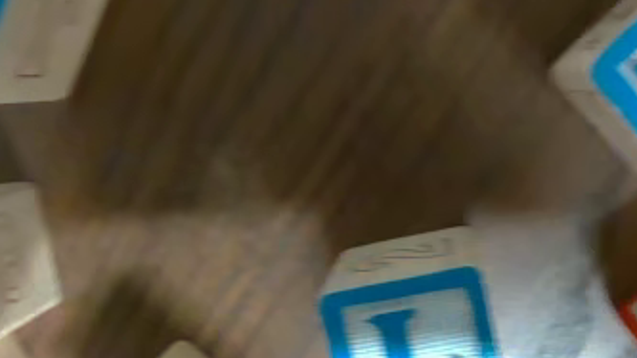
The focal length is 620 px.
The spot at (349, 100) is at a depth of 136 millimetres.
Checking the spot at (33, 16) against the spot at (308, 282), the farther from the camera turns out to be the spot at (308, 282).
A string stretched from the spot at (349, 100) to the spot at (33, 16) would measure 61 millimetres.
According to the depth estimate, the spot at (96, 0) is 139 millimetres from the camera.
